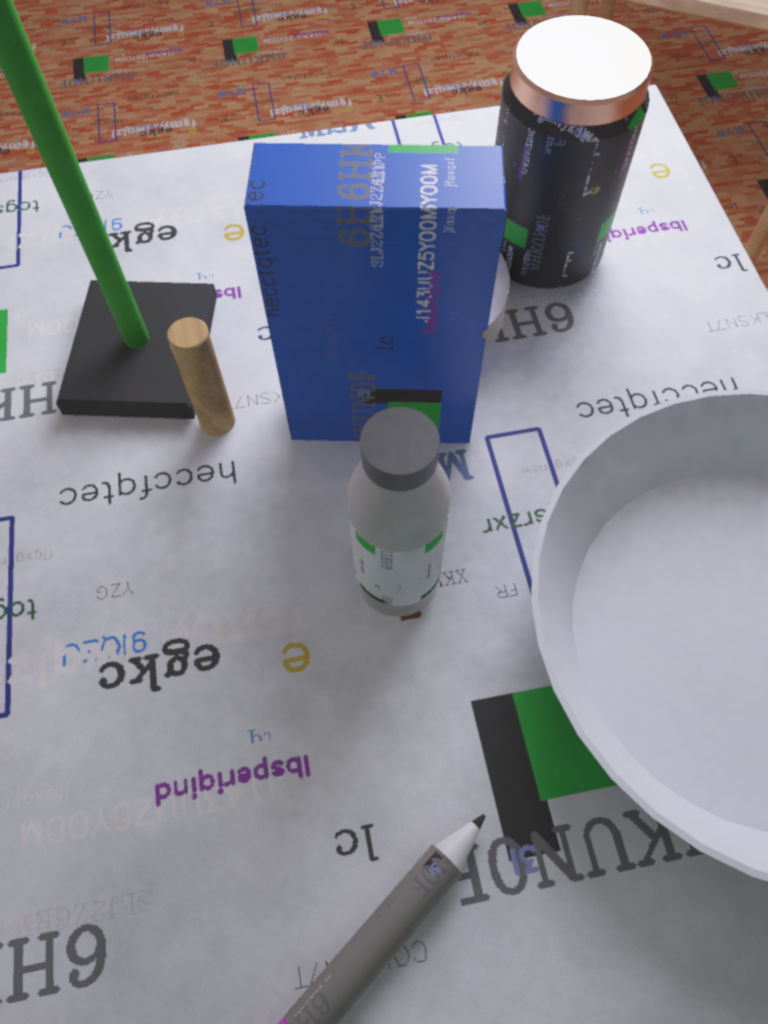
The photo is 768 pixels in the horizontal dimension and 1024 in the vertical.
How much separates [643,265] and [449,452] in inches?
7.54

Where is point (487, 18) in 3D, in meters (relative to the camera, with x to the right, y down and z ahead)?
(0.233, -1.109, 1.817)

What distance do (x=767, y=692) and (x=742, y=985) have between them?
127mm

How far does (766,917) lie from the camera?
34.8cm

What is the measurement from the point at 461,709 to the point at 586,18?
1.193 ft

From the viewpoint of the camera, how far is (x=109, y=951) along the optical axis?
0.344 meters

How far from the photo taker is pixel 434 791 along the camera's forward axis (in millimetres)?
373

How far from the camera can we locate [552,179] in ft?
1.423

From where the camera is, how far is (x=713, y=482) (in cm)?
44.2

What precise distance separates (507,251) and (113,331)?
0.794 ft

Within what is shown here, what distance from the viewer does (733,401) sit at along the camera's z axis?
1.382 ft

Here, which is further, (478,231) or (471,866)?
(471,866)

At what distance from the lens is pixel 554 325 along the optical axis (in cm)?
49.9

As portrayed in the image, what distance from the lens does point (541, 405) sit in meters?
0.472

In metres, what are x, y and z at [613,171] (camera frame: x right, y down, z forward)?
(0.123, -0.183, 0.435)

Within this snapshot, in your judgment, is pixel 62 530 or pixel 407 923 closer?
pixel 407 923

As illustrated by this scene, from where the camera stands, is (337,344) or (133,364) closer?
(337,344)

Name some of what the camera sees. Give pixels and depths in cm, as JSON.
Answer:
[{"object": "box", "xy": [376, 278], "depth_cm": 34.5}, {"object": "cylinder", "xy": [201, 375], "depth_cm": 41.3}]
